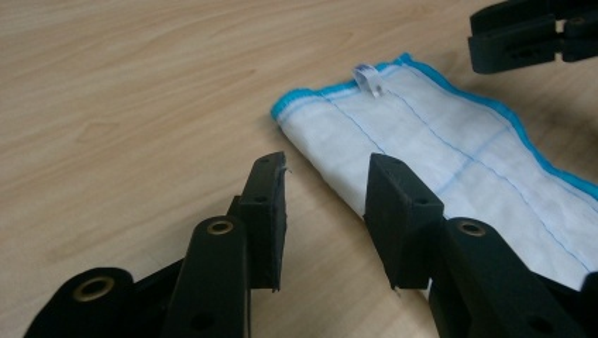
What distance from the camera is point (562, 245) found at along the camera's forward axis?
151 millimetres

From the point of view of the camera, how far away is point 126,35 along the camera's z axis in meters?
0.211

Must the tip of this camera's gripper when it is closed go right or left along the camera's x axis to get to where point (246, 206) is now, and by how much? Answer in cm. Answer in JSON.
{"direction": "left", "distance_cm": 2.3}

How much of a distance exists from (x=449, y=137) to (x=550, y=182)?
6.2cm

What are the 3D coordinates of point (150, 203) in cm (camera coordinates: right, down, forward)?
(-7.0, 1.6, 14.4)

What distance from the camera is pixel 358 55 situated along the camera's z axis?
23.8 centimetres

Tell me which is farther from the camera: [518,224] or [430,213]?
[518,224]

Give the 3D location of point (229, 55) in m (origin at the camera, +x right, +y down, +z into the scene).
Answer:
(-0.049, -0.080, 0.215)

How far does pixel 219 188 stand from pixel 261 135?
4.2 centimetres

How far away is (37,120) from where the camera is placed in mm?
161

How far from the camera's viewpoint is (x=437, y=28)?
0.283 metres

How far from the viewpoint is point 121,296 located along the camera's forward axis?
0.056m

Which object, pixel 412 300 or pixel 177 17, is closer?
pixel 412 300

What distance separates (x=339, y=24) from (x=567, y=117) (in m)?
0.193

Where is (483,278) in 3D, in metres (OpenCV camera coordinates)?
(0.033, 0.020, 0.055)

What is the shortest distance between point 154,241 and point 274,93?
0.114 m

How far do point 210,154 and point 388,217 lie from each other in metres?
0.110

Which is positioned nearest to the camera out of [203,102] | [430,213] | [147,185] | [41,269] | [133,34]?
[430,213]

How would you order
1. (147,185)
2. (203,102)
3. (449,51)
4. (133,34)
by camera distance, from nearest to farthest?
(147,185)
(203,102)
(133,34)
(449,51)

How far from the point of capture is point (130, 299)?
58 millimetres

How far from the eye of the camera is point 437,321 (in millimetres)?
71

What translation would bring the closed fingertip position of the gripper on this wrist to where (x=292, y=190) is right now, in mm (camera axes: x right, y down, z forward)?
(-13, 4, 46)

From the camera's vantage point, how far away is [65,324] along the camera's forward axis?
50 mm

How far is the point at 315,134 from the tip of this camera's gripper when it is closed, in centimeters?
5.5

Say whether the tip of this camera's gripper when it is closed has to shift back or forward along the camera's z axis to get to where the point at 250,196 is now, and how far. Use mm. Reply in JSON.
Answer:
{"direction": "back", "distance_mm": 36}

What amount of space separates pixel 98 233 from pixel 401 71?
0.695 ft

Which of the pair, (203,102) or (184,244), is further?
(203,102)
